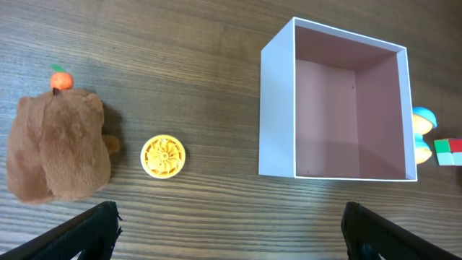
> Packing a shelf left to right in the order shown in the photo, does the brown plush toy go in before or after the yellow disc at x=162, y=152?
before
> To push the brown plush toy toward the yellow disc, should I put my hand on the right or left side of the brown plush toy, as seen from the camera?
left
